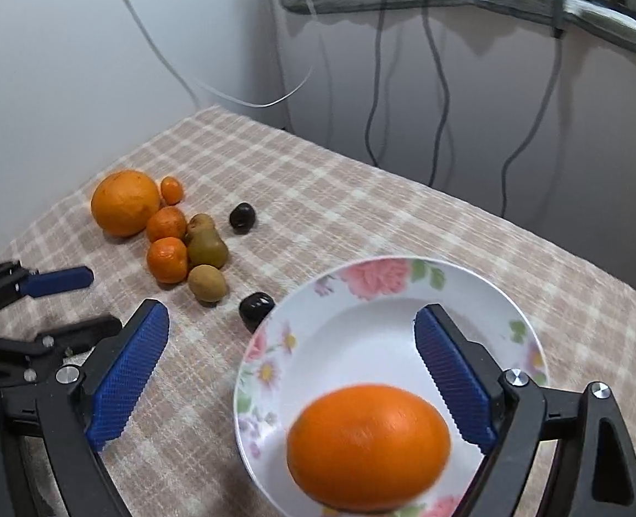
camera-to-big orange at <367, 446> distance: 0.12 meters
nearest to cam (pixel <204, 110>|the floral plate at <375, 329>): the floral plate at <375, 329>
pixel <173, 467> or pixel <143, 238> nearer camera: pixel <173, 467>
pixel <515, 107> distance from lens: 0.35 meters
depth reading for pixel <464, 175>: 0.47 meters
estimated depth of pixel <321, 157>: 0.35 meters
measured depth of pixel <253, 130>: 0.41 meters
